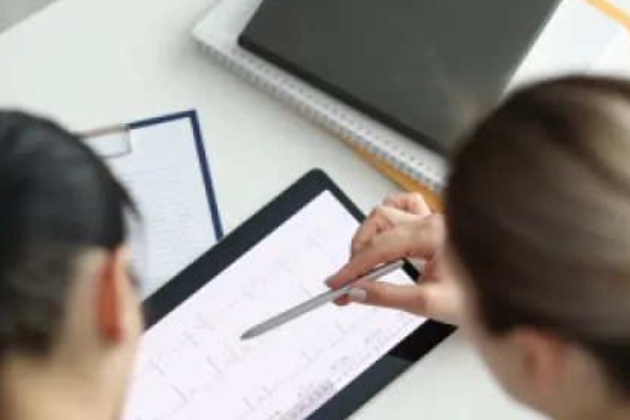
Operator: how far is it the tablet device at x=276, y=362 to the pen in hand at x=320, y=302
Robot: I'd say 0.06 meters.
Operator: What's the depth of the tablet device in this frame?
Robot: Somewhere near 1.29 meters.
